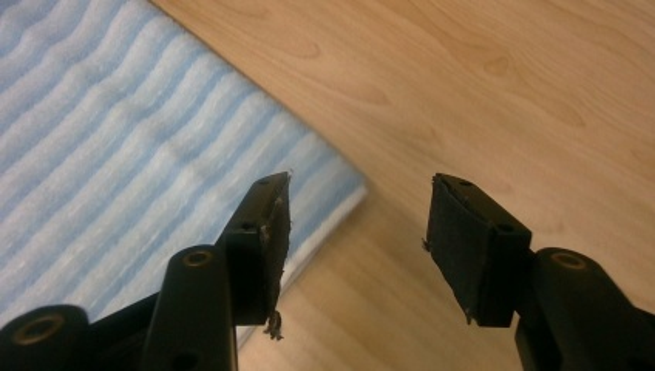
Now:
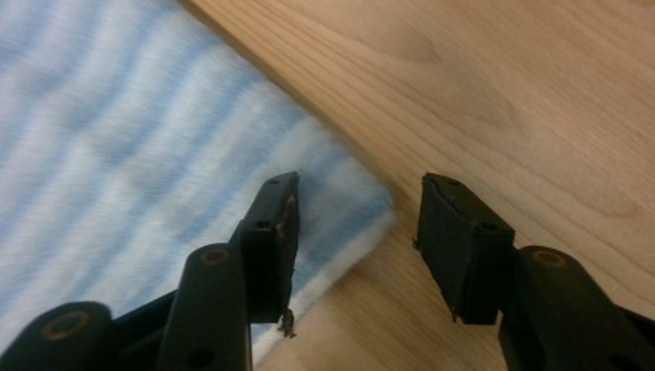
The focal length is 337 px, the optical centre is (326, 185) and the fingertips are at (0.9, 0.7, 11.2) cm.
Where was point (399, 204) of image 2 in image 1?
[371, 189]
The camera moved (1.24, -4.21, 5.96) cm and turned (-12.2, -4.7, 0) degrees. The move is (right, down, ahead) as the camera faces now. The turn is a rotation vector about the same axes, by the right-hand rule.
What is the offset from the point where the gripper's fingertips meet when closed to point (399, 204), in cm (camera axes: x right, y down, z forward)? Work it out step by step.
Match in image 1: (371, 189)
Lens distortion: small
With the camera's turn undone = (371, 189) rotated by (12.2, 4.7, 0) degrees = (401, 116)
Parallax in y = 116 - 204 = -88 px
Pixels from centre = 116 - 185 = -69 px
Depth = (focal length * move down - pixels from centre * move ahead) / parallax = (337 * (-4.21) - (-69) * 5.96) / (-88) = (-1418.77 - (-411.24)) / (-88) = -1007.53 / (-88) = 11.4 cm
Right of the camera = (x - centre x) * depth / focal length = (399 - 326) * 11.4 / 337 = 2.5 cm
Down from the camera = (y - centre y) * depth / focal length = (204 - 185) * 11.4 / 337 = 0.6 cm
Offset = (right, down, depth) - fingertips = (2.5, 0.6, 11.4) - (0.9, 0.7, 11.2) = (1.6, -0.1, 0.2) cm
Is that point where the fingertips would close? yes
